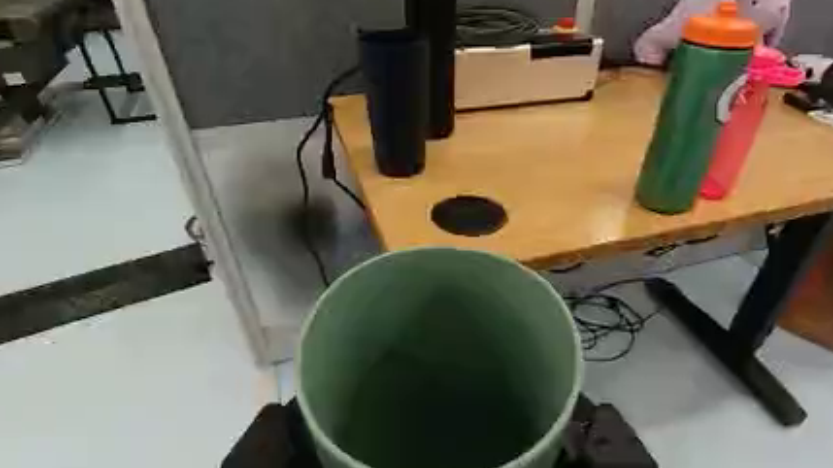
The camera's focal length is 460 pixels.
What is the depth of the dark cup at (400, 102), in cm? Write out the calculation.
Physical size ≈ 7.6 cm
Endpoints: (367, 102), (428, 102)
Apparent size = 428 - 367 = 61 px
Depth = focal length × physical size / apparent size = 460 × 7.6 / 61 = 57.3 cm
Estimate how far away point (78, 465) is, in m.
1.070
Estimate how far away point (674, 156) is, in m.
0.529
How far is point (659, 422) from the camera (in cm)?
116.3
